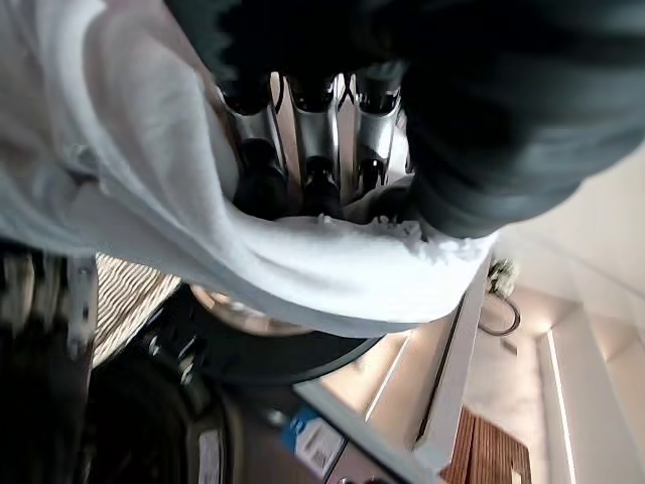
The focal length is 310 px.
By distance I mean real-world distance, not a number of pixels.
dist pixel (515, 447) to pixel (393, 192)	79 centimetres
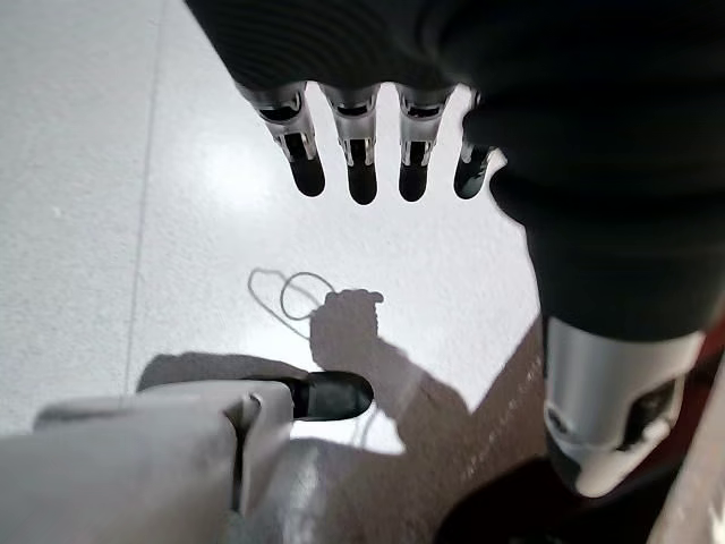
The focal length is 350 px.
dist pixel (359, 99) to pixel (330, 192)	45 centimetres
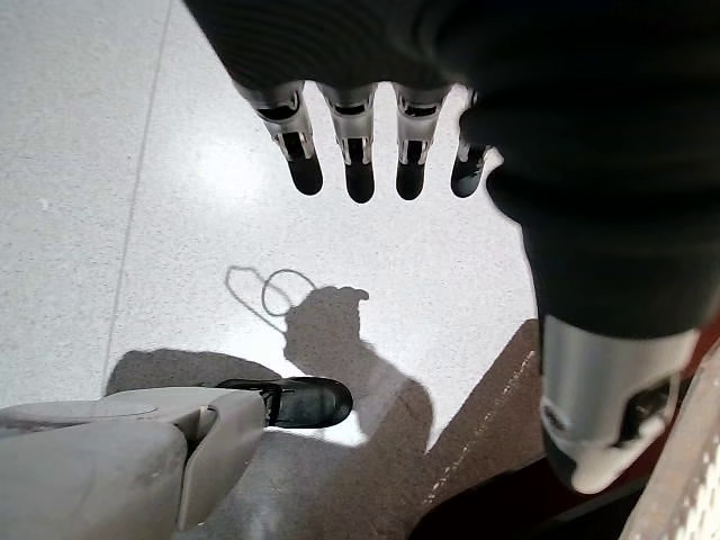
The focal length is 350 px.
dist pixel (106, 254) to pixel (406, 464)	51 centimetres
